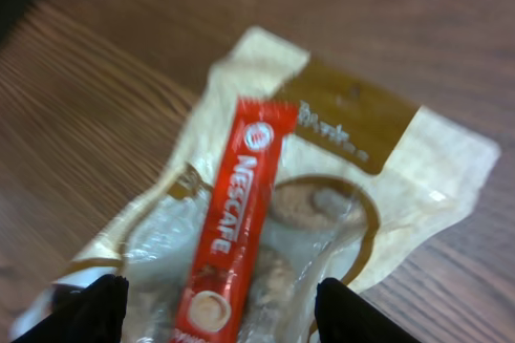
Query: Is the red Nescafe coffee stick @ (217, 286) outside the sphere of radius 0.035 meters centered on the gripper fingertips? Reply YES or NO.
Result: YES
Query: Direction check: does moving the beige snack bag @ (385, 167) to the red Nescafe coffee stick @ (217, 286) mean going left or right in the image?
Result: left
Query: To reach the beige snack bag @ (385, 167) in this image, which way should the red Nescafe coffee stick @ (217, 286) go vertically?
Result: up
